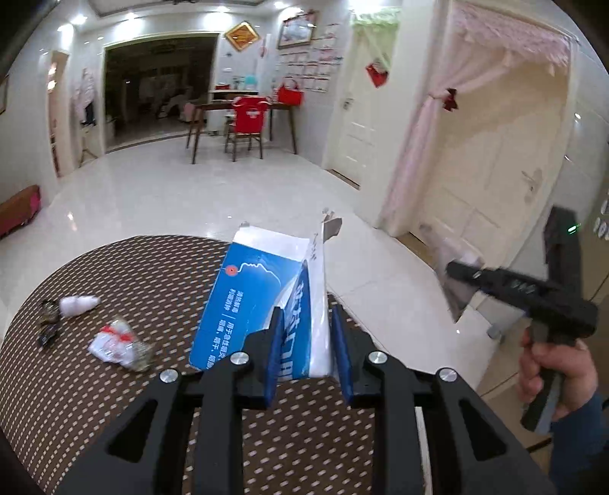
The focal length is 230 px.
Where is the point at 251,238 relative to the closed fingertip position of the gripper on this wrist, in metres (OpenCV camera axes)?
(-0.035, -0.045, 0.019)

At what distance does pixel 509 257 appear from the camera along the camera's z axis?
1.10 m

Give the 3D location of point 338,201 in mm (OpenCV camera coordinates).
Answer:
(320, -524, 2261)

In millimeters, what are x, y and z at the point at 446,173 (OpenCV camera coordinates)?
(1091, -633, 1530)

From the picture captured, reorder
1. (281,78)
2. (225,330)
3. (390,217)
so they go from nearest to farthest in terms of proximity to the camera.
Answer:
(225,330)
(390,217)
(281,78)

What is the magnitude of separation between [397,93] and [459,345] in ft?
5.68

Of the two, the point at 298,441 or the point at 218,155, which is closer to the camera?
the point at 298,441

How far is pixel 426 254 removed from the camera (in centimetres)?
180.8

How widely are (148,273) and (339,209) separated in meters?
1.96

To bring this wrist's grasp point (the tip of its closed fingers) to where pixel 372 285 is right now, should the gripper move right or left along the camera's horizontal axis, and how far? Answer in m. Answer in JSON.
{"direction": "right", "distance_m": 0.406}

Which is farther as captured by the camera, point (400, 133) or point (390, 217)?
point (390, 217)

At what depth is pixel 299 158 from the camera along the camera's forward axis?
10.316 ft

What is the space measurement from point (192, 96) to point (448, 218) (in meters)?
5.36

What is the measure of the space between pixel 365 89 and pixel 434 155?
4.261 ft

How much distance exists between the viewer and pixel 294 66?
108.79 inches

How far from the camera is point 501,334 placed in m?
1.21

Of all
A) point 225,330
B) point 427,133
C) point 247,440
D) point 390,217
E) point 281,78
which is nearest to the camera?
point 225,330

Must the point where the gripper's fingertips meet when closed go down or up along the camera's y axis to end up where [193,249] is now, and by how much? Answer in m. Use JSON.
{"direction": "up", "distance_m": 0.044}

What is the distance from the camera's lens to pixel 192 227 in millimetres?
1577

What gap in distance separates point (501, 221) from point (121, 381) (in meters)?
1.96

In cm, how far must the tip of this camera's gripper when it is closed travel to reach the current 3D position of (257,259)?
4.5

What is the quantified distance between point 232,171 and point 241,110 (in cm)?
77.5

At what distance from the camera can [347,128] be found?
8.336 feet

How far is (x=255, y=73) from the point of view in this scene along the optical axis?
11.833ft

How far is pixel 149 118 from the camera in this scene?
3.77 metres

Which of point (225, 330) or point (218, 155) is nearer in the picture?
point (225, 330)

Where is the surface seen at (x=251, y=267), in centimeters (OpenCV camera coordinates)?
(-3.3, 0.7, 14.0)
